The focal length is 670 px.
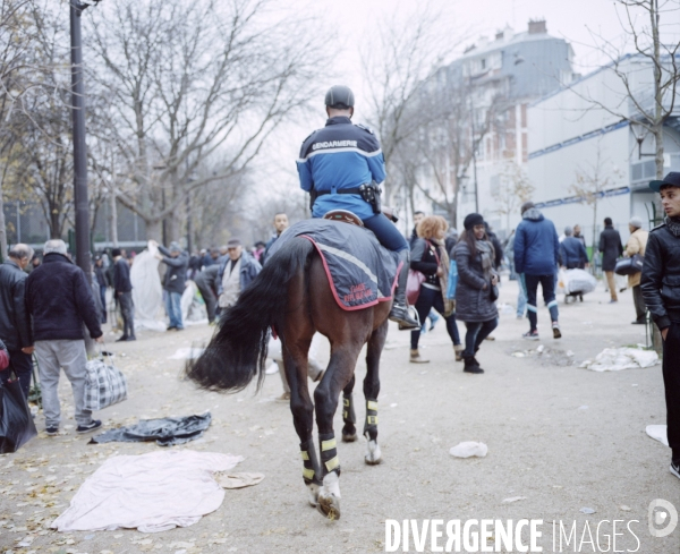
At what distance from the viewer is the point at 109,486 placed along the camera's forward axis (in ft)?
17.3

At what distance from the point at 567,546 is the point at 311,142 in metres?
3.42

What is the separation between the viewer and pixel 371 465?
5.60 meters

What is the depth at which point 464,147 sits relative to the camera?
47.8m

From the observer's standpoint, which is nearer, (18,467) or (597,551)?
(597,551)

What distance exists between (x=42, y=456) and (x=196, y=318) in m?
13.2

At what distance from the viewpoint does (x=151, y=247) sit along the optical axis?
1745 centimetres

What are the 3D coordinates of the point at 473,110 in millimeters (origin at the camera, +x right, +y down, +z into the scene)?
(8509, -10645, 43000)

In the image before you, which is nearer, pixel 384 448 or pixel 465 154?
pixel 384 448

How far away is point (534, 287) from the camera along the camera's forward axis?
11148 millimetres

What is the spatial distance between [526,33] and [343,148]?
2678 inches

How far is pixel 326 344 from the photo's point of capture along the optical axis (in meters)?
13.3

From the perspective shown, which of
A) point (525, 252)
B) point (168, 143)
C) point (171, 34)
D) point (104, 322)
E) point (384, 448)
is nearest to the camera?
point (384, 448)

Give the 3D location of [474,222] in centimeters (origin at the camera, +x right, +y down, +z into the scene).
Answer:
(184, -74, 921)

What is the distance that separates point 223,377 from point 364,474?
149 centimetres

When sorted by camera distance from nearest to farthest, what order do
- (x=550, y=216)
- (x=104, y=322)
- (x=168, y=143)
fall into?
(x=104, y=322), (x=168, y=143), (x=550, y=216)

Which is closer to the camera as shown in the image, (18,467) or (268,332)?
(268,332)

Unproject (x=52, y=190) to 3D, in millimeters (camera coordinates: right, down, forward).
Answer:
(-8852, -2654, 20734)

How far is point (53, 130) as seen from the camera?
50.0ft

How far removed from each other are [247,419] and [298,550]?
11.8 feet

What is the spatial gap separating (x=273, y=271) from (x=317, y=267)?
304mm

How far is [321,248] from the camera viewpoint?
15.1ft

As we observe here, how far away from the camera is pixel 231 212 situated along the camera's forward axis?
59.6 metres
